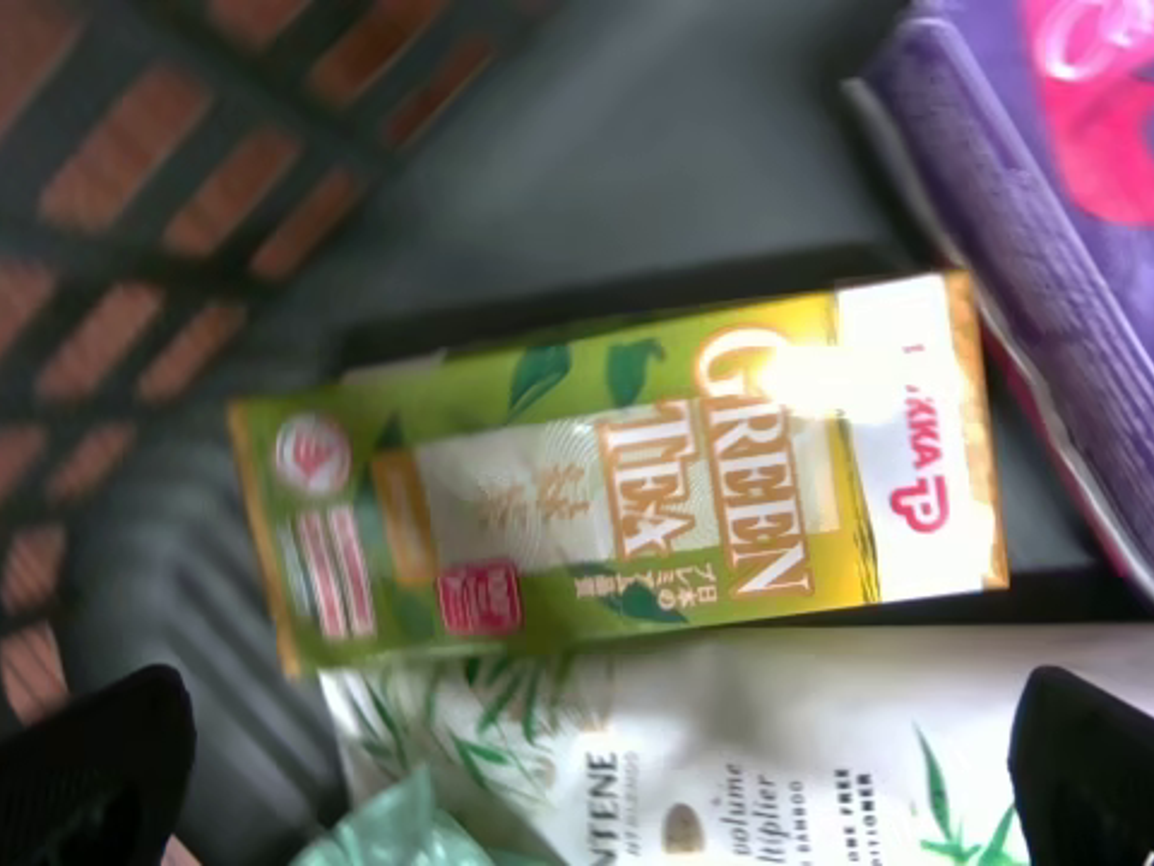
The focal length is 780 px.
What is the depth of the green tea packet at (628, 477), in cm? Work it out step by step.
True size ≈ 12.9 cm
Edges: (253, 530), (986, 428)
Apparent size = √((986 - 253)² + (530 - 428)²) = 740 px
Distance from the camera = focal length × true size / apparent size = 780 × 12.9 / 740 = 13.6 cm
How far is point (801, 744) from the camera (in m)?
0.146
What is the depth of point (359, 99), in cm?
13.2
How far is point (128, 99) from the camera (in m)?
0.100
